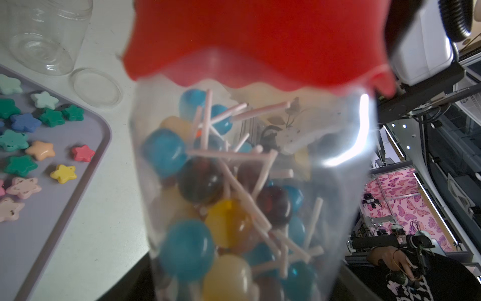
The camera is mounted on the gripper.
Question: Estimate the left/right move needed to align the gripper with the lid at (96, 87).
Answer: Left 0.247 m.

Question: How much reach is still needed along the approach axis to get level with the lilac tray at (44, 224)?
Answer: Around 0.075 m.

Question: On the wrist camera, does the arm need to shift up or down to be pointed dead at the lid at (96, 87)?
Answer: Up.

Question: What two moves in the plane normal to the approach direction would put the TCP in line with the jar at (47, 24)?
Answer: Left 0.223 m, up 0.121 m.

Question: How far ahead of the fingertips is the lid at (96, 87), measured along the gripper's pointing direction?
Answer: Around 0.240 m.

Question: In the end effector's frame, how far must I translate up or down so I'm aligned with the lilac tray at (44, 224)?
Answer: Down 0.072 m.

